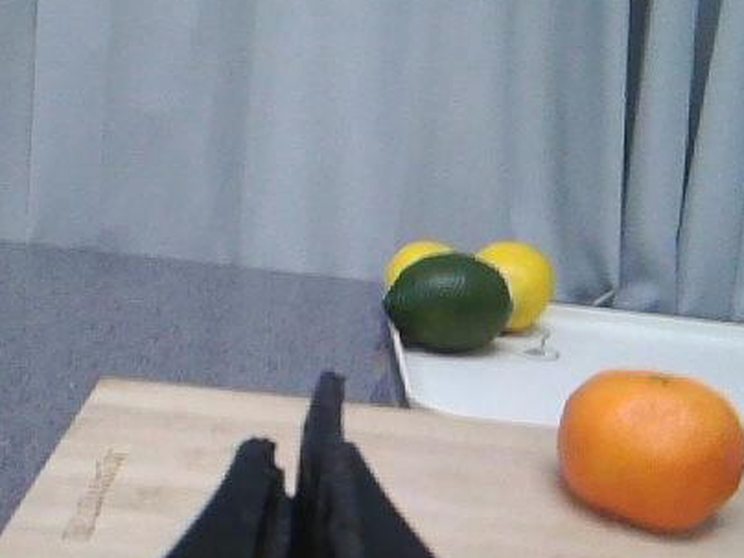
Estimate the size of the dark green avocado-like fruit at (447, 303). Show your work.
Actual span ≈ 7.6 cm
Opposite edges: (399, 328), (501, 277)
Span in pixels = √((501 − 399)² + (328 − 277)²) = 114 px
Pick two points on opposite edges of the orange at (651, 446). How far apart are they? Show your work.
Actual span ≈ 6.4 cm
Opposite edges: (627, 519), (675, 376)
Span in pixels = √((675 − 627)² + (519 − 376)²) = 151 px
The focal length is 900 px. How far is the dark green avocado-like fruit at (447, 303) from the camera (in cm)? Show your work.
Distance = focal length × actual span ÷ span in pixels = 900 × 7.6 ÷ 114 = 60.0 cm
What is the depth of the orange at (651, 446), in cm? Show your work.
Distance = focal length × actual span ÷ span in pixels = 900 × 6.4 ÷ 151 = 38.1 cm
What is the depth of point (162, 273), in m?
0.760
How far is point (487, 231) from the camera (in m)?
0.806
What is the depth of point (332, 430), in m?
0.124
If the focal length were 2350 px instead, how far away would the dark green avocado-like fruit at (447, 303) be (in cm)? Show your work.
Distance = focal length × actual span ÷ span in pixels = 2350 × 7.6 ÷ 114 = 156.7 cm
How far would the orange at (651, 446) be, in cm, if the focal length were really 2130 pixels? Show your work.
Distance = focal length × actual span ÷ span in pixels = 2130 × 6.4 ÷ 151 = 90.3 cm
